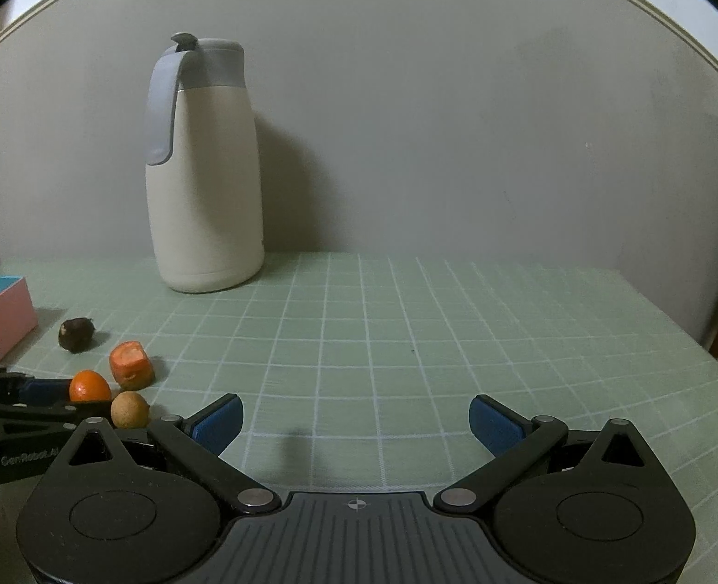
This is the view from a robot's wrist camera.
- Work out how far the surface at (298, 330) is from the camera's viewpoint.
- Around 28.7 centimetres.
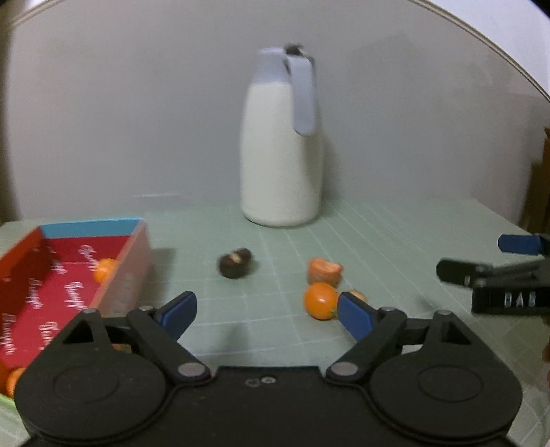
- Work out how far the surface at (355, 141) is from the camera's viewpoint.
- Around 51.7 centimetres.
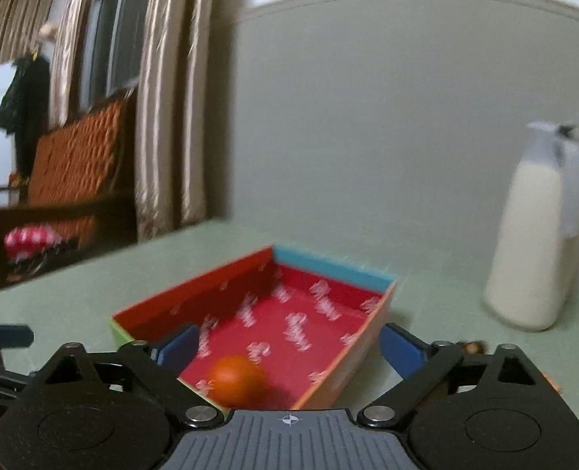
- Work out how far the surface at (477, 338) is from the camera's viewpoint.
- Around 29.7 centimetres.
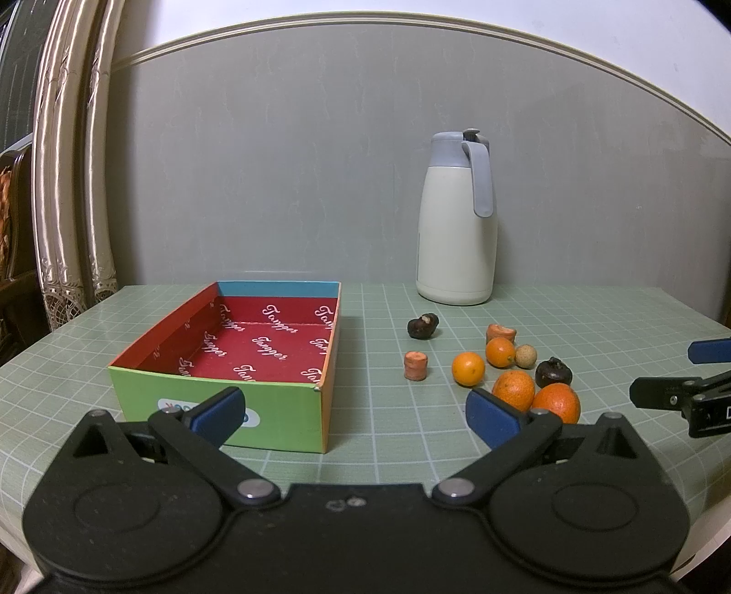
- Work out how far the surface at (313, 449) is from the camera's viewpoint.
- Around 21.9 centimetres.
